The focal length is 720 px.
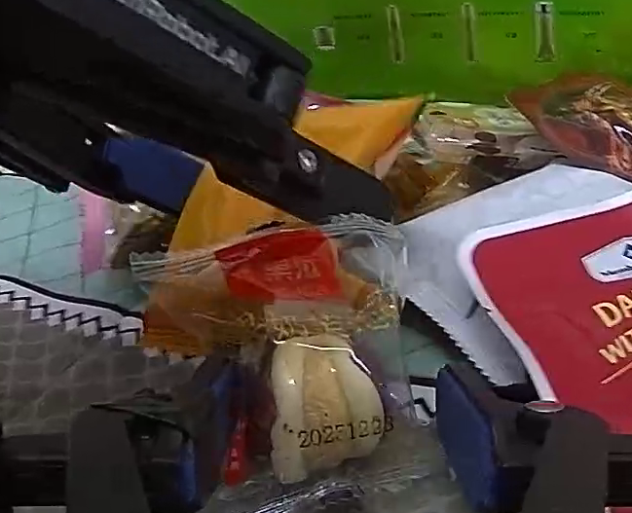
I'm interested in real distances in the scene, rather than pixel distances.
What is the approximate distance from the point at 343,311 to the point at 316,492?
0.04 meters

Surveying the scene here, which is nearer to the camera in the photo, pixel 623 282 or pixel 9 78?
pixel 9 78

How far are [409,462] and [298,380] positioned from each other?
0.04 meters

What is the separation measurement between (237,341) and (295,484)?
0.126ft

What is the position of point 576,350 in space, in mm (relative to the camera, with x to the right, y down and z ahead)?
(59, 22, 157)

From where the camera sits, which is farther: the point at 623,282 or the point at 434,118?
the point at 434,118

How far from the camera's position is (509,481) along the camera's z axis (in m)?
0.09

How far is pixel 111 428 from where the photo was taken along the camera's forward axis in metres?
0.09

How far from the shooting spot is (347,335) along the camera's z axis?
0.17 metres

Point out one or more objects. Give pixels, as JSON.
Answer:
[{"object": "clear-wrapped pastry", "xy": [317, 400]}]

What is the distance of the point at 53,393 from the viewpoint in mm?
209

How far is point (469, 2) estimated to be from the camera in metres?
0.32

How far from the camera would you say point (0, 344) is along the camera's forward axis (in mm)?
234

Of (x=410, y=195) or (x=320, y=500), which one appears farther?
(x=410, y=195)

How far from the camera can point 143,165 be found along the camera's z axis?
21.1 centimetres

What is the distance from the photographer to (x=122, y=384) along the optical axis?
0.693 feet

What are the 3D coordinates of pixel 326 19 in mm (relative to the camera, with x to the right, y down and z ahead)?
(5, -117, 348)

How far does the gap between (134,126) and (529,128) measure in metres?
0.17
